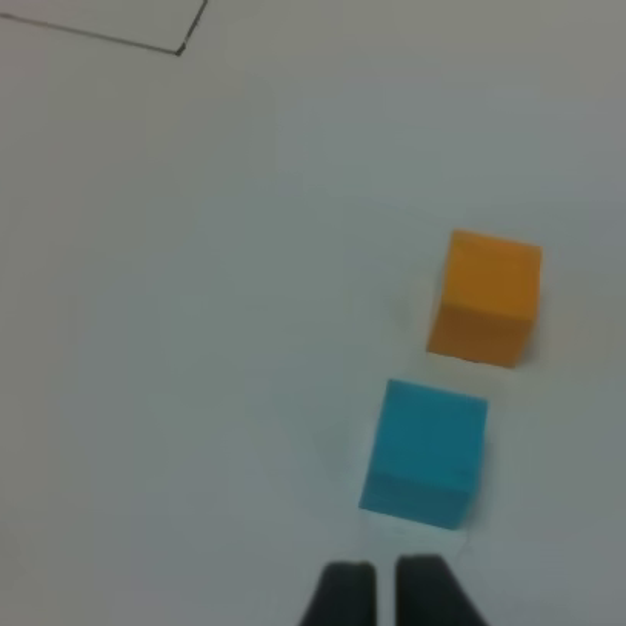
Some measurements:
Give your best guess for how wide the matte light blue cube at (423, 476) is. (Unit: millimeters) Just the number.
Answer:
40
